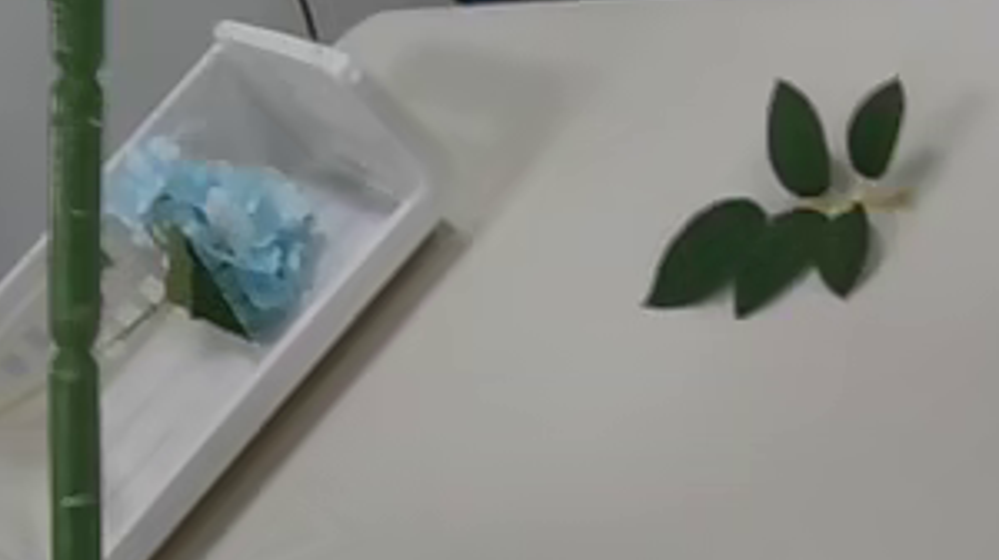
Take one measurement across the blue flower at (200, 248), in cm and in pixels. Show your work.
True size ≈ 10.1 cm
Edge pixels: (174, 303), (241, 168)
Size in pixels = √((241 - 174)² + (303 - 168)²) = 151 px
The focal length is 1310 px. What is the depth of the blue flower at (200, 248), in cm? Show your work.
Distance from the camera = focal length × true size / size in pixels = 1310 × 10.1 / 151 = 87.6 cm
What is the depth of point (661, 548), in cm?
52.4
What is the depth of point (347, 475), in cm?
70.1
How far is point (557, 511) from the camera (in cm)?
57.5
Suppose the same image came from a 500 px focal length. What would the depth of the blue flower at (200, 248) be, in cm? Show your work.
Distance from the camera = focal length × true size / size in pixels = 500 × 10.1 / 151 = 33.4 cm
